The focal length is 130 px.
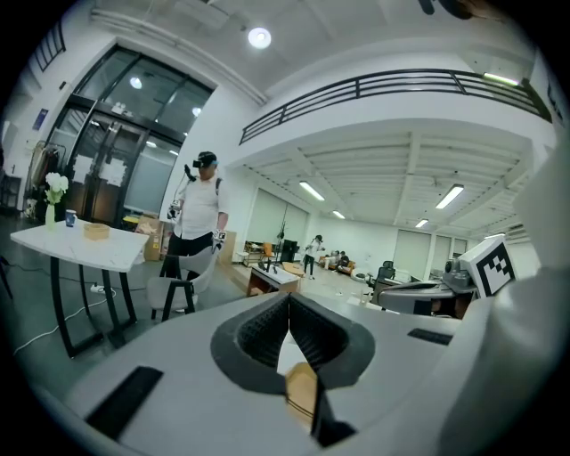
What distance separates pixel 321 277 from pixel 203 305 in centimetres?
401.5

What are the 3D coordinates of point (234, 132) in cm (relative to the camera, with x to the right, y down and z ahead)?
(-143.1, -255.7, 315.4)

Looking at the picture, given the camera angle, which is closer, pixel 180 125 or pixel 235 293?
pixel 235 293

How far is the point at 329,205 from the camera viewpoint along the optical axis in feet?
16.48

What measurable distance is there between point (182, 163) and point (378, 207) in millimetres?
5641

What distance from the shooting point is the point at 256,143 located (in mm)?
2371

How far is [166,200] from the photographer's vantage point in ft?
7.47

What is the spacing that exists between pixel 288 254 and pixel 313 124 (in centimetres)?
450.0

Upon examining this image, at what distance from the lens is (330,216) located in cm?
590.6

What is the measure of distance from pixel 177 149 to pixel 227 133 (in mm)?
1337

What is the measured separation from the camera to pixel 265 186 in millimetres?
4304

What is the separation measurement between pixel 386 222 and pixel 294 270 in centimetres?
417.6

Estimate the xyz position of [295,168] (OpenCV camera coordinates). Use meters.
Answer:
(0.213, -1.369, 3.141)

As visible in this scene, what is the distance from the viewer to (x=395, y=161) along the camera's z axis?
176.4 centimetres

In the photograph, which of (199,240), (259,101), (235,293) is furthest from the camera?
(259,101)

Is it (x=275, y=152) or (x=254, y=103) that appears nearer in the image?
(x=275, y=152)

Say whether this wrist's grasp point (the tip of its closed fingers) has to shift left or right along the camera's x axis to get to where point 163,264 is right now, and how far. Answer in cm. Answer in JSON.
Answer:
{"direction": "left", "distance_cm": 99.5}

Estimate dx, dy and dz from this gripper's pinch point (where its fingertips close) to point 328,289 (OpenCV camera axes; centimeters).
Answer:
(115.9, 175.4, 336.1)

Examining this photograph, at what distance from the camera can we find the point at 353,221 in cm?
555.1

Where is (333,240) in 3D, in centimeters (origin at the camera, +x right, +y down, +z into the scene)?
(209.9, 68.7, 580.0)

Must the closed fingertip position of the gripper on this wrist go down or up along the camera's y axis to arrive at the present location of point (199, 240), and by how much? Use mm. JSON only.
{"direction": "down", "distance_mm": 95}

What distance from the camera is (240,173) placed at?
355.2 centimetres

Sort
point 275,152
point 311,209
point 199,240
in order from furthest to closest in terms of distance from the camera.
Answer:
1. point 311,209
2. point 275,152
3. point 199,240

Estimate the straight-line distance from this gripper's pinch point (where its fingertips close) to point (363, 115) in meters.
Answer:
1.83

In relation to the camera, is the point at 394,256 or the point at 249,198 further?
the point at 394,256

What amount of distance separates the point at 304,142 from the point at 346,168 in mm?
1238

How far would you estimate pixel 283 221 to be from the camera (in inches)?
207.84
